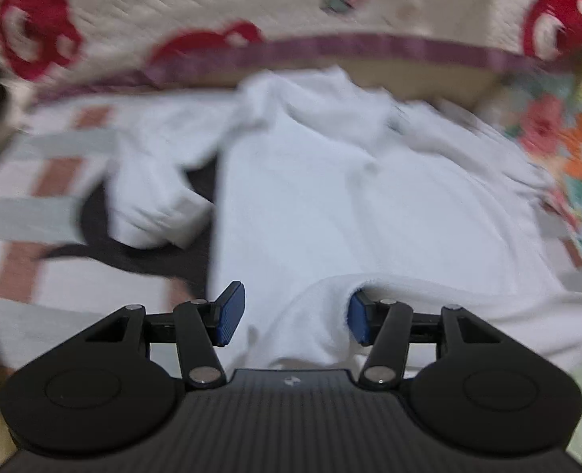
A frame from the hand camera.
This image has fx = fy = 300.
**Question:** From the camera's viewpoint, is point (346, 95) closer in than point (63, 205)? Return a boolean.
**Answer:** False

**Question:** From the camera's viewpoint, is point (63, 70) closer in than point (486, 71)? Return a boolean.
**Answer:** True

**Question:** From the camera's viewpoint, is point (388, 358) closer in than point (353, 67)? Return a boolean.
**Answer:** True

**Question:** distance camera point (51, 332)
I need it in inches.
**Answer:** 7.3

